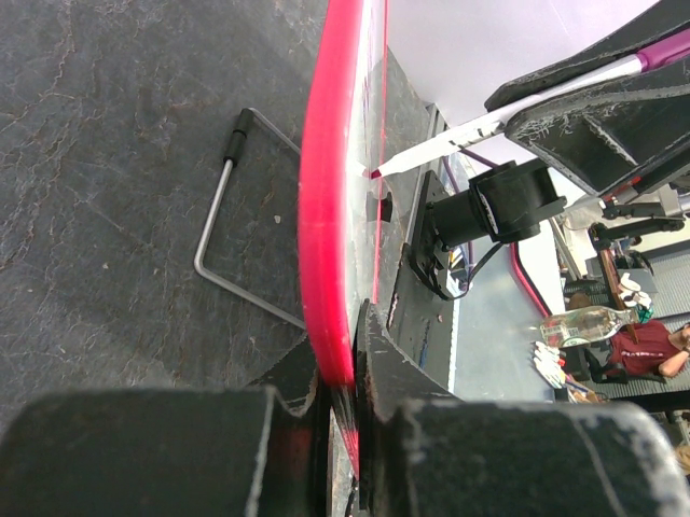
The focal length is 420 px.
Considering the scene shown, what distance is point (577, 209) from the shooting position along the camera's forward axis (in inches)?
54.28

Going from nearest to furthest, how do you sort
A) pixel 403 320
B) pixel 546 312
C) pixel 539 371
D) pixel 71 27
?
1. pixel 71 27
2. pixel 403 320
3. pixel 539 371
4. pixel 546 312

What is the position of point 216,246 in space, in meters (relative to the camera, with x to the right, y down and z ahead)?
(-0.086, -0.008, 0.268)

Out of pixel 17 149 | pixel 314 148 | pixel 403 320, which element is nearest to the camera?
pixel 314 148

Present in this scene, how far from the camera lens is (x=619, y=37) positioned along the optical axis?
18.9 cm

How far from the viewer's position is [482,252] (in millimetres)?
707

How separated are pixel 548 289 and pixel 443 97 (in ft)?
1.69

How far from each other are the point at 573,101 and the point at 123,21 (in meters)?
0.27

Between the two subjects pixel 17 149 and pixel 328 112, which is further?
pixel 17 149

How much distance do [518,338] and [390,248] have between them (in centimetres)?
39.6

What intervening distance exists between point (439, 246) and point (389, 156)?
0.421 ft

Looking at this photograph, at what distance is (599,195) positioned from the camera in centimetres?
21.8

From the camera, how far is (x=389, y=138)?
1.796 ft

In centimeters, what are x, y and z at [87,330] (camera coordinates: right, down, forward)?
(-12.2, 3.3, 19.4)

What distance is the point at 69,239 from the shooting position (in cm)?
19.9

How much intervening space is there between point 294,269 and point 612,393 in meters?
4.06

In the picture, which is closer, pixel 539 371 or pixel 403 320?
pixel 403 320

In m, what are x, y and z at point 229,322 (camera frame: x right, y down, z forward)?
(-0.075, 0.039, 0.259)

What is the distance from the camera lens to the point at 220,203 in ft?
0.93

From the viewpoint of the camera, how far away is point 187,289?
0.24 metres

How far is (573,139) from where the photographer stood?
0.632 feet

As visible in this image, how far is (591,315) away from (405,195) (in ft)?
1.64

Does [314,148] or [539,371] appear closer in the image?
[314,148]
